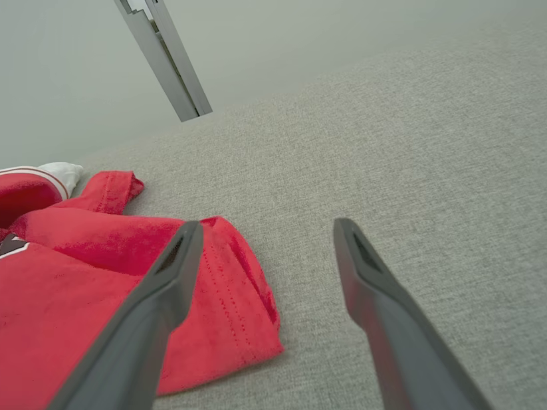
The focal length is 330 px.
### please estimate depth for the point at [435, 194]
19.5 cm.

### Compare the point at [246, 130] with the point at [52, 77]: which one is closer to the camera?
The point at [246, 130].

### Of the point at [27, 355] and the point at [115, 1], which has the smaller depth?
The point at [27, 355].

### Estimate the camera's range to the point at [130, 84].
64.2 cm.

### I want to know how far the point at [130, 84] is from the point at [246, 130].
45.1 cm.

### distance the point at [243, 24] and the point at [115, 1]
22.7 cm.

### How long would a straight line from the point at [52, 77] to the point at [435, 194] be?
72.2 cm.

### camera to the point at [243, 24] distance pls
58.8 cm.

